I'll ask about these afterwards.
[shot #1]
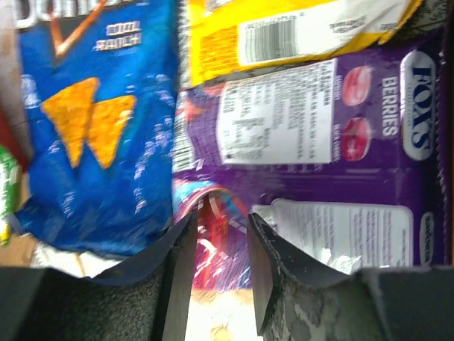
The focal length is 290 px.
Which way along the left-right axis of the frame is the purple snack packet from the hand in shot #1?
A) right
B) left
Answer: A
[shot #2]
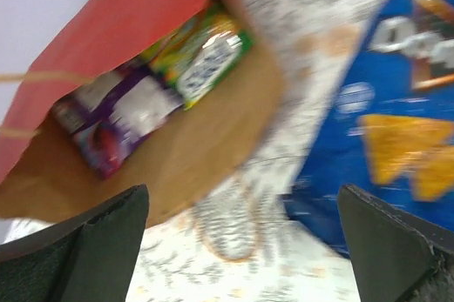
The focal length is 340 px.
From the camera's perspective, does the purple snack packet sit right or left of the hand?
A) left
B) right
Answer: A
